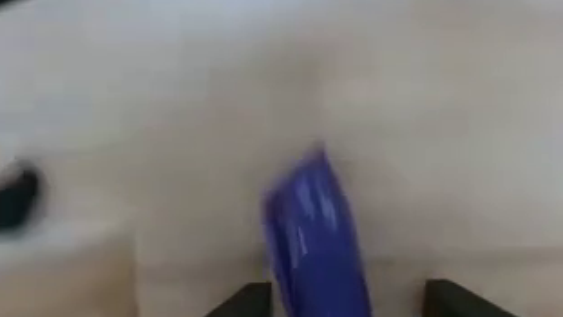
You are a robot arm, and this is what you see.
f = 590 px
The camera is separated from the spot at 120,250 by 9.1 cm.
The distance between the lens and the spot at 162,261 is 9.0 cm.
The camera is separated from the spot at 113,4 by 8.7 cm.
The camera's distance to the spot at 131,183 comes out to 8.9 cm.
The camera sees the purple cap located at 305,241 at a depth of 8.7 cm.
